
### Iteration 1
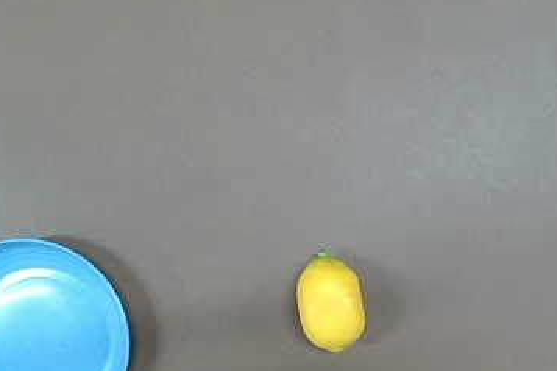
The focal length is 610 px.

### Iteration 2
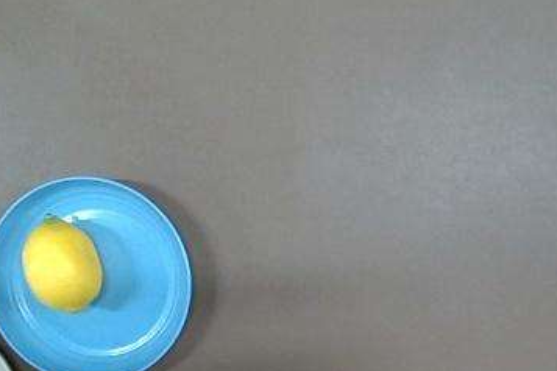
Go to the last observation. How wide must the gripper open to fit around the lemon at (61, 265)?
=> 79mm
